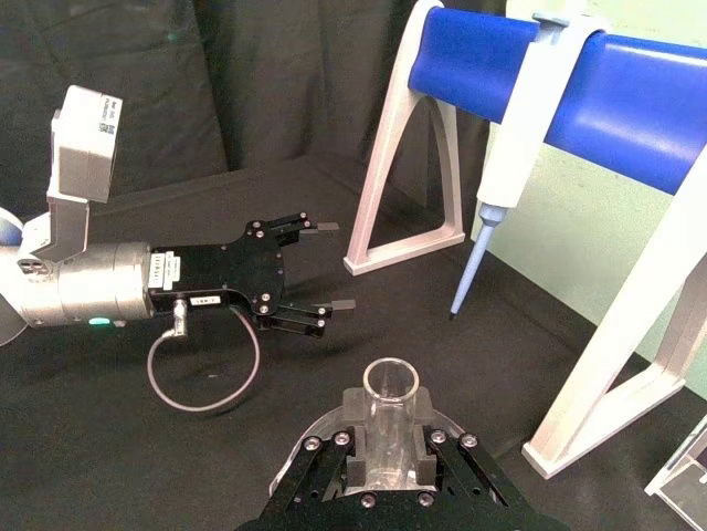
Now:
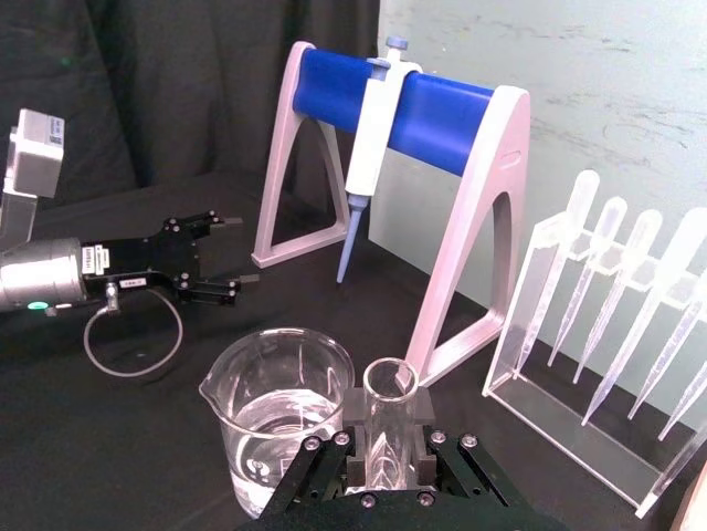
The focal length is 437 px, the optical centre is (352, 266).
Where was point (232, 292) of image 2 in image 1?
[321, 322]
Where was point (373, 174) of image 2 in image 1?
[520, 179]
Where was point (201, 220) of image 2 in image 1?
[290, 224]
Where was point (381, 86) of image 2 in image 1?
[550, 53]
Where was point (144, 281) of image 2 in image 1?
[218, 299]
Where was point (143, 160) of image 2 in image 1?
[234, 142]
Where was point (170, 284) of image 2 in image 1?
[248, 306]
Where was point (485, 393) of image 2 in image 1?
[651, 490]
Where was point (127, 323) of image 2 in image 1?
[200, 334]
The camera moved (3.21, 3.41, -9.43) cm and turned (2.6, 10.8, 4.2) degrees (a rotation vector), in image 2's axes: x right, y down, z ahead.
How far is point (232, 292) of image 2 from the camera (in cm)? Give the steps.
Same point in image 1: (321, 322)
Lens distortion: small
Without the rotation = (321, 322) rotated by (-2.6, -10.8, -4.2) degrees = (241, 350)
Parallax in y = 350 - 292 = 58 px
Pixels from centre = 350 - 266 = 84 px
Depth = (focal length * move down - pixels from centre * move ahead) / parallax = (437 * 3.41 - 84 * (-9.43)) / 58 = (1490.17 - (-792.12)) / 58 = 2282.29 / 58 = 39.3 cm
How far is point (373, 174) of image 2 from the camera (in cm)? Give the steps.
Same point in image 1: (520, 179)
Lens distortion: small
Without the rotation = (520, 179) rotated by (-2.6, -10.8, -4.2) degrees = (424, 195)
Parallax in x = 424 - 373 = 51 px
Pixels from centre = 424 - 352 = 72 px
Depth = (focal length * move right - pixels from centre * move ahead) / parallax = (437 * 3.21 - 72 * (-9.43)) / 51 = (1402.77 - (-678.96)) / 51 = 2081.73 / 51 = 40.8 cm
